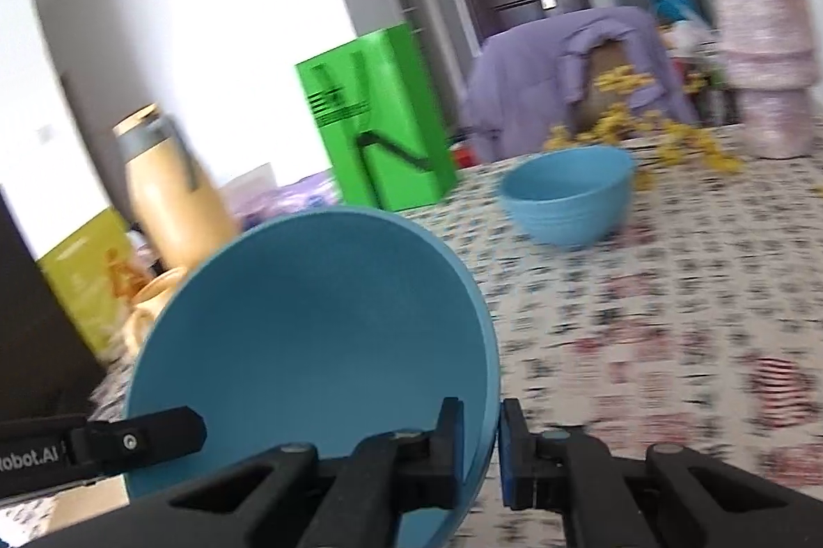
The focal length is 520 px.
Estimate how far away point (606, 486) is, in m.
0.08
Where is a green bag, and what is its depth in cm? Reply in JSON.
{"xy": [380, 121], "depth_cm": 73.9}
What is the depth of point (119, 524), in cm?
5.4
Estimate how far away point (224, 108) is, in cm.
320.8
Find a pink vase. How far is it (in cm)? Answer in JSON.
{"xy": [762, 65], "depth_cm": 52.6}
